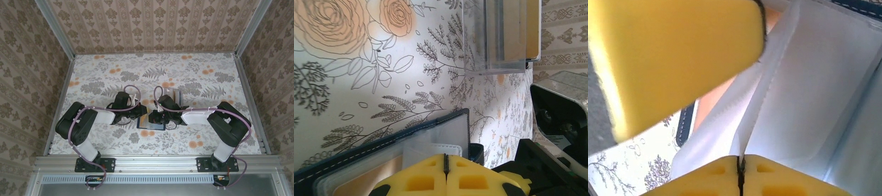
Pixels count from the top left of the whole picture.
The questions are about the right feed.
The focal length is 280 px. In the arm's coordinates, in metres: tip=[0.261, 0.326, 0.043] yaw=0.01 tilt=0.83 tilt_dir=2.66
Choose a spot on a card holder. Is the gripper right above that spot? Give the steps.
Card holder: at (848, 70)
Going straight down, the gripper lands at: (775, 151)
Gap right in the picture ≈ 0.025 m
Gap up in the picture ≈ 0.032 m
Picture right, in the arm's axes = (cos(yaw), sin(yaw)) = (cos(0.01), sin(0.01)) = (1.000, 0.010)
Picture up, in the arm's axes = (-sin(yaw), cos(yaw)) = (-0.010, 1.000)
Move = gap right × picture right + gap up × picture up = 0.025 × (1.000, 0.010) + 0.032 × (-0.010, 1.000) = (0.025, 0.032) m
New position = tip + move = (0.261, 0.326) + (0.025, 0.032) = (0.286, 0.358) m
Length of the move = √(0.025² + 0.032²) = 0.041 m
Lined up (within 0.02 m)? 0.041 ≥ 0.02, so no
